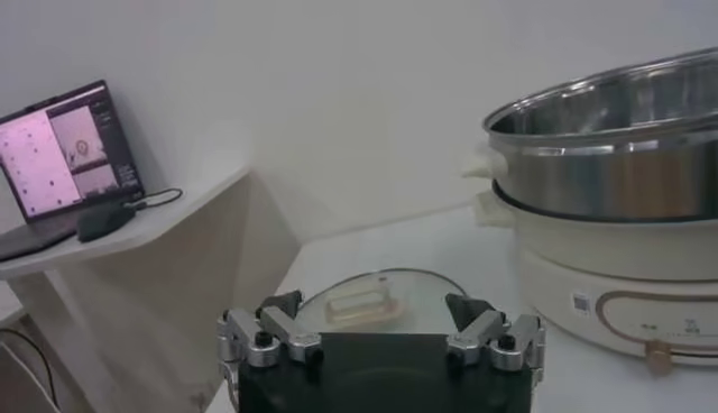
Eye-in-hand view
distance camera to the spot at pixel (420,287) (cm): 54.5
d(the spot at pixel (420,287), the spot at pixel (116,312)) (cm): 92.9
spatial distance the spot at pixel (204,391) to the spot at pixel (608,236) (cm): 115.4
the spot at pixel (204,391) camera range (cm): 108.6
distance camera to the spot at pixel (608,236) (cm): 29.8
